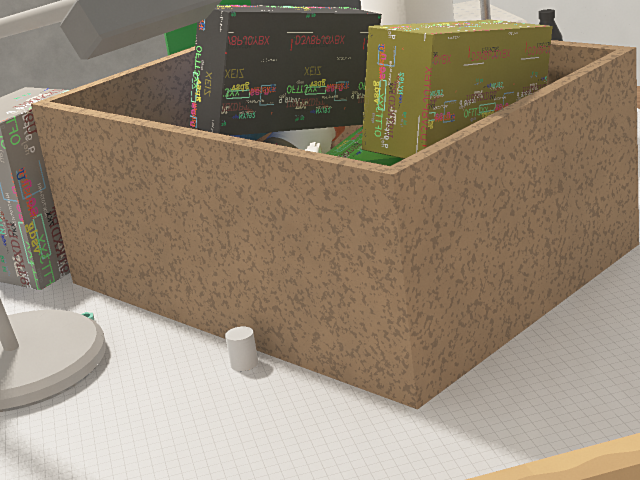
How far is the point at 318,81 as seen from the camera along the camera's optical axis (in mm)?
923

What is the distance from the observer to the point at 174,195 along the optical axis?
871mm

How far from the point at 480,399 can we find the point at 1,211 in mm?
479

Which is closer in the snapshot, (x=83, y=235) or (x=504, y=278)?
(x=504, y=278)

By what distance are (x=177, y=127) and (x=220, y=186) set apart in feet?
0.201

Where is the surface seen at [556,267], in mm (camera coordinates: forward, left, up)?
(867, -180, -21)

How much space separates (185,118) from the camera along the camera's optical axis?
1.080m

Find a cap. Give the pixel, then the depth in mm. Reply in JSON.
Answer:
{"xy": [241, 348], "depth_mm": 839}

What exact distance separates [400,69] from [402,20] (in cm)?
26.7

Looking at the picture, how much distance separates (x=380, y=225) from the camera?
72.6 centimetres

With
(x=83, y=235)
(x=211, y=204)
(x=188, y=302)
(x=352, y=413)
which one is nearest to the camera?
(x=352, y=413)

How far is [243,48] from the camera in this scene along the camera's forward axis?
2.813 ft

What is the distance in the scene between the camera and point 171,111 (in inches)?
41.95

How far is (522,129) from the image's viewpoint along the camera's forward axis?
797 millimetres

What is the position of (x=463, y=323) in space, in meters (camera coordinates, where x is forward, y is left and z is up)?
(0.790, -0.099, -0.058)

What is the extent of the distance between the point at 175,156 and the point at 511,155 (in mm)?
248

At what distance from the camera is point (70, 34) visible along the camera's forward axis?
1.966 ft

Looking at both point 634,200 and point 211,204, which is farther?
point 634,200
